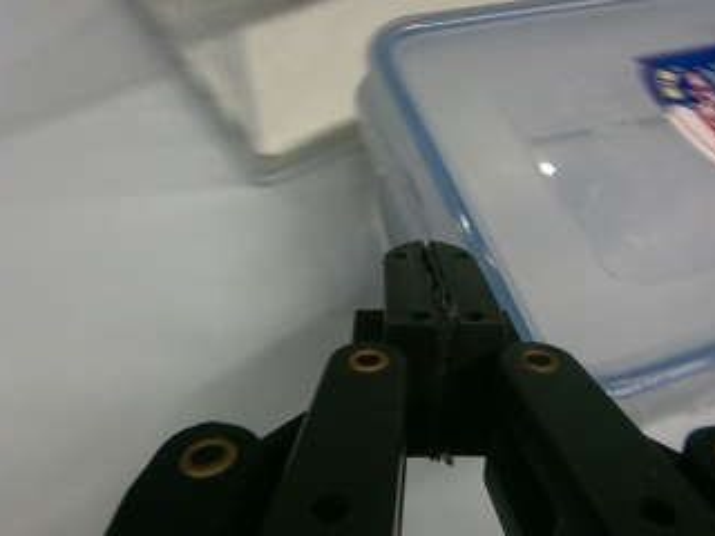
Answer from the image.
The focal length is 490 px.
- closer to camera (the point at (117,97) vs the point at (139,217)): the point at (139,217)
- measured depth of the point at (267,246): 18 cm
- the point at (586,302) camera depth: 17 cm
